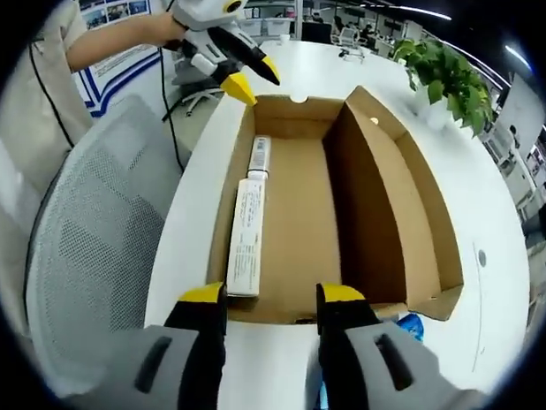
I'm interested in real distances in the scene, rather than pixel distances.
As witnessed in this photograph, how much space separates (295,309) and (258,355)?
0.228 feet

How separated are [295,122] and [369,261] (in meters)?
0.241

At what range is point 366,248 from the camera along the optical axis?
0.181 m

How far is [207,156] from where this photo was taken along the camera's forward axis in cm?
30.7

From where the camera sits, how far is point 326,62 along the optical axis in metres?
0.658

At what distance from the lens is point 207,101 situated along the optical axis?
6.263ft

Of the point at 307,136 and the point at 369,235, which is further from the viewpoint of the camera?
the point at 307,136

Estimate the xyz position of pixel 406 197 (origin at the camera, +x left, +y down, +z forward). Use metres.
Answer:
(-0.171, -0.009, 0.193)

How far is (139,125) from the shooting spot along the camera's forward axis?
0.219 metres

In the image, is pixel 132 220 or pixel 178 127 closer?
pixel 132 220

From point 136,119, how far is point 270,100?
0.719 ft

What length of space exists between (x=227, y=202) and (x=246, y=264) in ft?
0.196

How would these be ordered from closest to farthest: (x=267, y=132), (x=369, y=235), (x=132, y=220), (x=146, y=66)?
(x=369, y=235)
(x=132, y=220)
(x=267, y=132)
(x=146, y=66)

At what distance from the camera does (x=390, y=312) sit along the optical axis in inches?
3.94

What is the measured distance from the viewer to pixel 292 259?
0.693 ft

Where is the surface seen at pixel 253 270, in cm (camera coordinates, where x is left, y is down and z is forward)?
(1.6, 5.4, 14.7)

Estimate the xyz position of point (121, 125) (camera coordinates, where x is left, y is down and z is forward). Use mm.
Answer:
(228, -120, 190)

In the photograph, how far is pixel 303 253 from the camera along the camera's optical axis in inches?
8.48

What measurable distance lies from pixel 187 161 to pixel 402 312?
0.382 meters

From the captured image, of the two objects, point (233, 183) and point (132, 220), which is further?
point (132, 220)

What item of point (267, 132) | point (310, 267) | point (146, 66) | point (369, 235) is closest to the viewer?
point (369, 235)

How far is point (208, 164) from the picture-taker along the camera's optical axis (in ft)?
0.974

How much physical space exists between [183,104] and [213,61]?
2.354 meters
